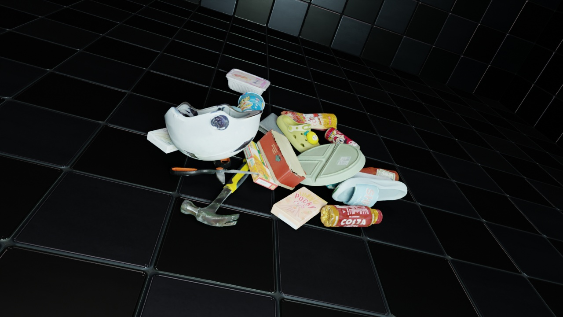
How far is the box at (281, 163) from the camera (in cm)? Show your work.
Opposite edges: (267, 132), (294, 187)
Actual span across the view: about 17.7 cm
Apparent span = sqrt((294 - 267)^2 + (187 - 132)^2) = 61 px
Focal length: about 400 px
Distance = focal length * actual span / apparent span = 400 * 17.7 / 61 = 116.1 cm
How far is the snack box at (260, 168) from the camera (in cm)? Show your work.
Opposite edges: (248, 143), (273, 189)
Actual span across the view: about 14.7 cm
Apparent span = sqrt((273 - 248)^2 + (189 - 143)^2) = 52 px
Distance = focal length * actual span / apparent span = 400 * 14.7 / 52 = 113.1 cm
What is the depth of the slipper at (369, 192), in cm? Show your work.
Opposite edges: (334, 189), (405, 195)
Actual span across the view: about 20.7 cm
Apparent span = sqrt((405 - 334)^2 + (195 - 189)^2) = 71 px
Distance = focal length * actual span / apparent span = 400 * 20.7 / 71 = 116.6 cm
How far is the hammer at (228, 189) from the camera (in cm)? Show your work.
Opposite edges: (180, 211), (248, 167)
Actual span across the view: about 20.8 cm
Apparent span = sqrt((248 - 180)^2 + (211 - 167)^2) = 81 px
Distance = focal length * actual span / apparent span = 400 * 20.8 / 81 = 102.7 cm
